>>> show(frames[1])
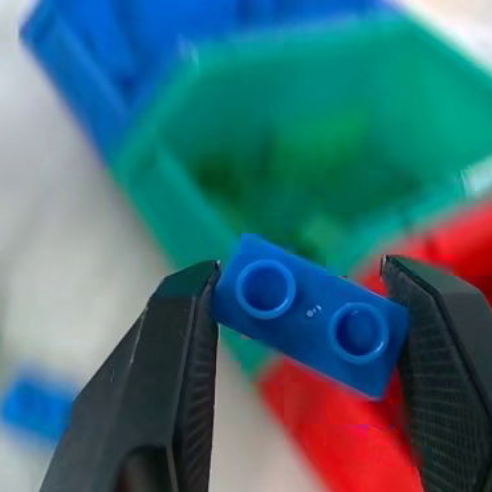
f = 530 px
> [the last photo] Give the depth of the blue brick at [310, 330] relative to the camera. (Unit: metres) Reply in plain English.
I'd say 0.087 m.
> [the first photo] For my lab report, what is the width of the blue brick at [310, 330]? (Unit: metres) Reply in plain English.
I'd put it at 0.015 m.
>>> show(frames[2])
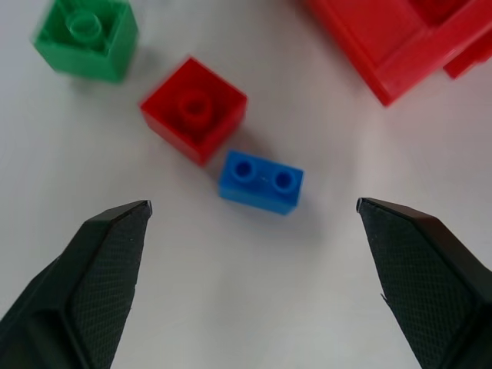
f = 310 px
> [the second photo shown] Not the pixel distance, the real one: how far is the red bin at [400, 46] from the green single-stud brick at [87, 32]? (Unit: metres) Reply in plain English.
My estimate is 0.135 m.
